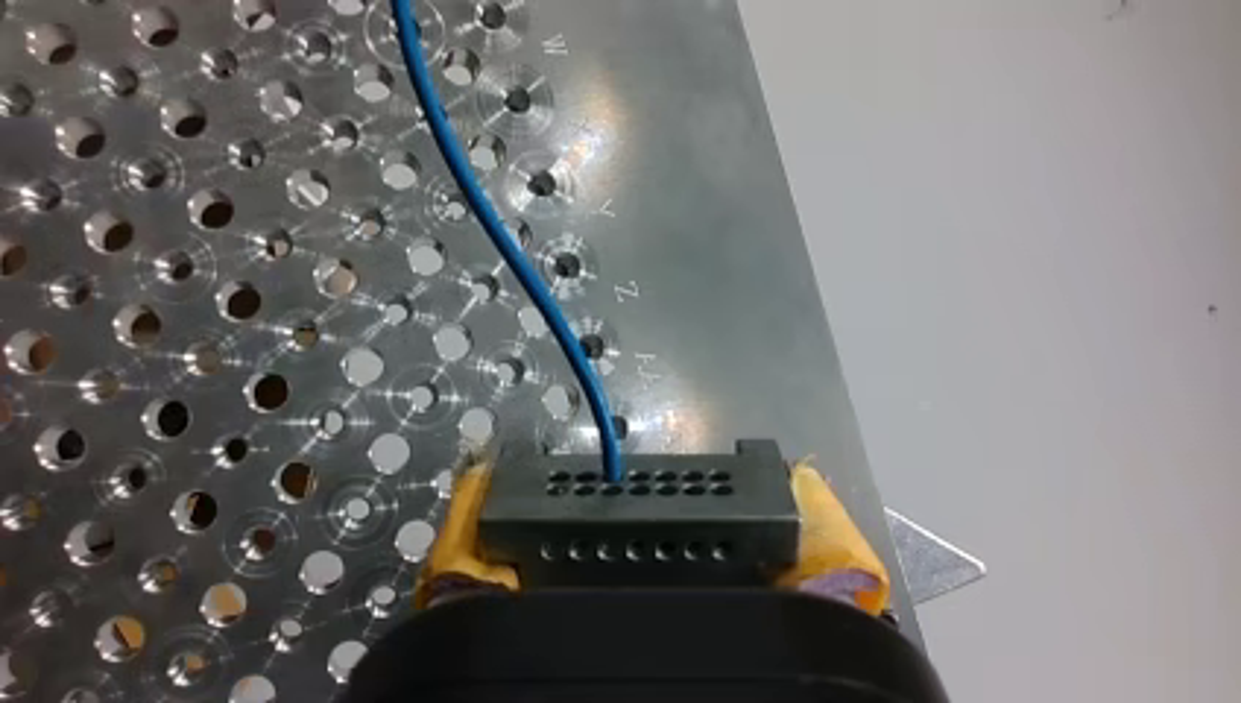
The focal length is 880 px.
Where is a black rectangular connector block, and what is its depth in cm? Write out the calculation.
Position in the image: (692, 525)
Opposite edges: (481, 517), (794, 511)
Size in the image = sqrt((794 - 481)^2 + (517 - 511)^2) = 313 px
Real size ≈ 3.8 cm
Distance = focal length * real size / size in the image = 880 * 3.8 / 313 = 10.7 cm
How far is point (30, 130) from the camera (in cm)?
17.8
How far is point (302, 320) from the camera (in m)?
0.190
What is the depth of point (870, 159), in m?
0.248
